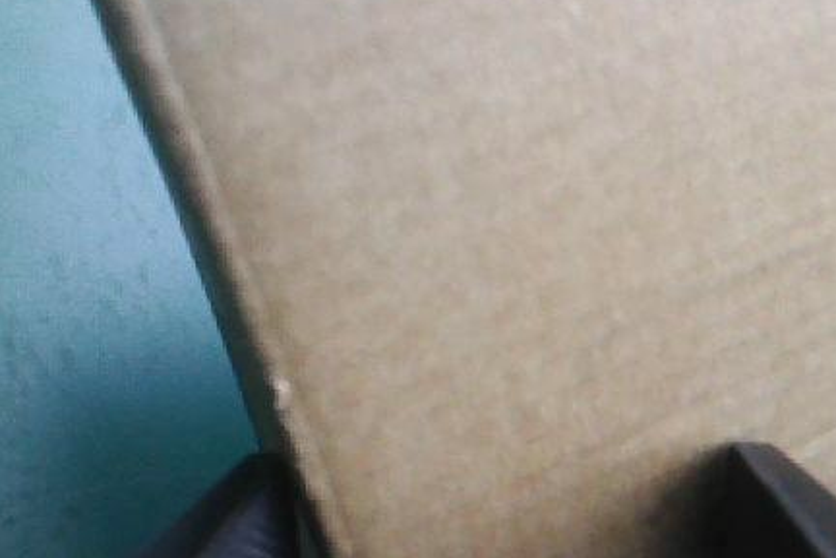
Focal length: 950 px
Before grasping the board at (627, 198), what lateral and vertical alignment move is needed? Answer in mm.
That's 12 mm to the right and 42 mm up.

